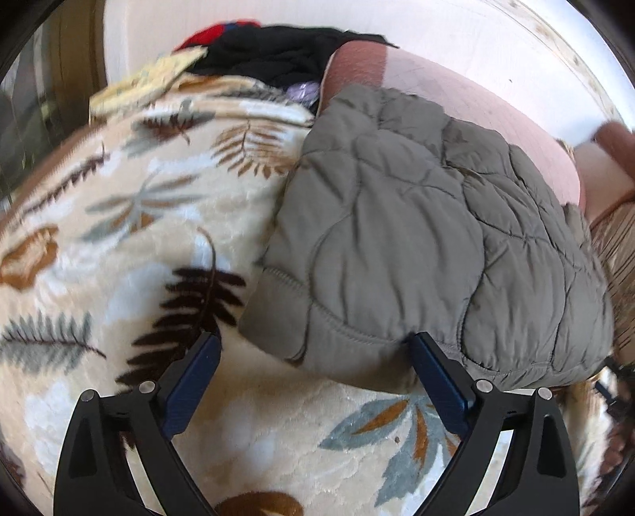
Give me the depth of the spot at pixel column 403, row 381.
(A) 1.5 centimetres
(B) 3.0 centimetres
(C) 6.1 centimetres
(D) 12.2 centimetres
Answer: D
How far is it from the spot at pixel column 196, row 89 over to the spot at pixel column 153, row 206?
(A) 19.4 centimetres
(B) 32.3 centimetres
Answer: B
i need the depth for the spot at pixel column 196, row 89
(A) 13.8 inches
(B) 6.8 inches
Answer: A
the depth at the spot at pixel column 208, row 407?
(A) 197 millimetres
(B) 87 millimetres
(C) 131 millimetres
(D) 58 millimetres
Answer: C
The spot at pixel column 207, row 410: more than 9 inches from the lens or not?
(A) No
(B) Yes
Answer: A
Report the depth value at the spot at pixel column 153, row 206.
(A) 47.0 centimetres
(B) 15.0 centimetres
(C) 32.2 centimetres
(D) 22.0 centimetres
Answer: D
